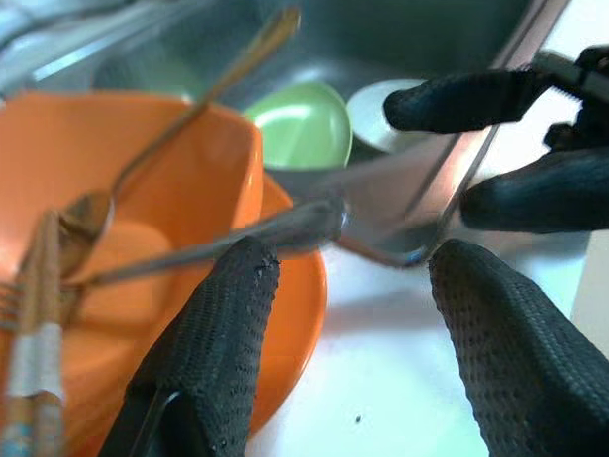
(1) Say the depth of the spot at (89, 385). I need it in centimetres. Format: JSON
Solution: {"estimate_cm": 17.3}
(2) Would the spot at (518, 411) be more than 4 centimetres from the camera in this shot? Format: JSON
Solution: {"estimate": true}
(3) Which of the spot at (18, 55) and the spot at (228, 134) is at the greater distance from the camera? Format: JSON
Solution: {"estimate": "spot at (18, 55)"}
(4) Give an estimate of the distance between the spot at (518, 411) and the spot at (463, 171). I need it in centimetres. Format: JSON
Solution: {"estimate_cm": 19.5}
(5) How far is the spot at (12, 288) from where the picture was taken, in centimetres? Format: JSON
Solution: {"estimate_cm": 20.8}
